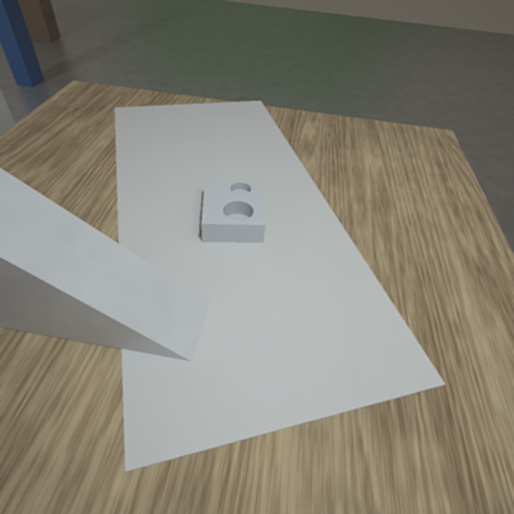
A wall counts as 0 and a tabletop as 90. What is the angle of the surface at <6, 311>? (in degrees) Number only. 0
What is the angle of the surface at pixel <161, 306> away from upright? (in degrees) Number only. 52
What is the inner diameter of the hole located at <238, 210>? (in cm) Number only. 3.2
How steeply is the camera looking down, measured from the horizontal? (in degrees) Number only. 46
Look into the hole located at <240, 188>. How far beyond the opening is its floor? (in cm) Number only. 0.9
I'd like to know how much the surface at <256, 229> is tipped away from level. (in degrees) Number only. 90
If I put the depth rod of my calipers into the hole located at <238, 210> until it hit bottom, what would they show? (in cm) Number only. 1.7
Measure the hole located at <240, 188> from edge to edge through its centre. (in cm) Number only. 2.3
